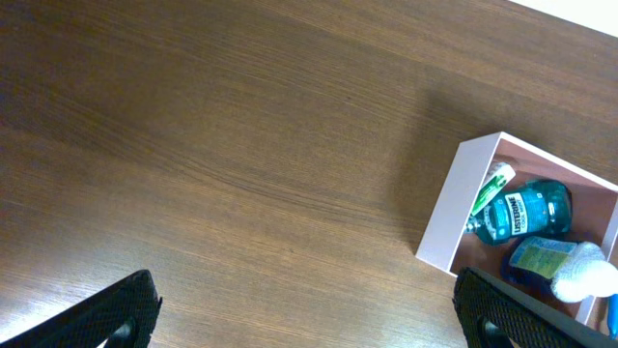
Question: Guess how far point (82, 14) is from the lens.
Answer: The camera sees point (82, 14) at a depth of 18 inches.

Question: Guess how far point (5, 181) is from the lens.
Answer: The camera sees point (5, 181) at a depth of 17 inches.

Question: Guess how far point (328, 80) is from the lens.
Answer: The camera sees point (328, 80) at a depth of 19 inches.

Question: Guess how far point (397, 195) is from the lens.
Answer: The camera sees point (397, 195) at a depth of 19 inches.

Question: Guess how far point (408, 333) is from the lens.
Answer: The camera sees point (408, 333) at a depth of 18 inches.

Question: Guess how far point (129, 39) is from the lens.
Answer: The camera sees point (129, 39) at a depth of 18 inches.

